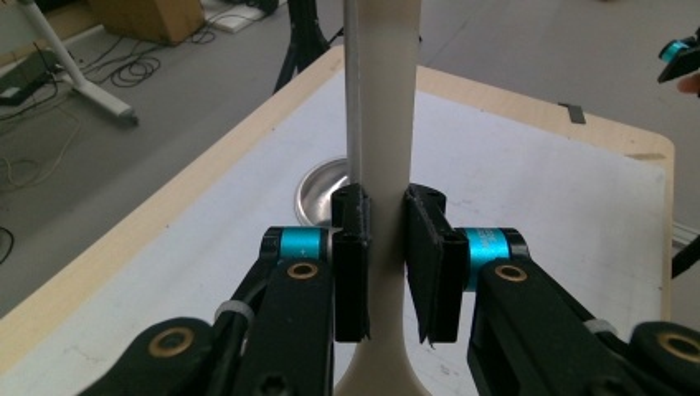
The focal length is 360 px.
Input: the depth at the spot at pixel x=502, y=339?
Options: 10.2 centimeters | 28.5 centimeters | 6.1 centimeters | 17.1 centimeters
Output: 6.1 centimeters
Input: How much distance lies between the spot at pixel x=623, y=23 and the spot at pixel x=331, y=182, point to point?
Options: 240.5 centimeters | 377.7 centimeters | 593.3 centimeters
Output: 240.5 centimeters
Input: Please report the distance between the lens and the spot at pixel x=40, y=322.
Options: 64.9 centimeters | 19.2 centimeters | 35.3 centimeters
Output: 35.3 centimeters
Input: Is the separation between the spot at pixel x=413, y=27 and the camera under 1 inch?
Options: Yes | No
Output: No
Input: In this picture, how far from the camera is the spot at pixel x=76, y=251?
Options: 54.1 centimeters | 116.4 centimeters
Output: 116.4 centimeters
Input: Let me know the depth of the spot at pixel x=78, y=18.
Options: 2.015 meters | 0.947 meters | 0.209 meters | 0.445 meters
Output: 2.015 meters
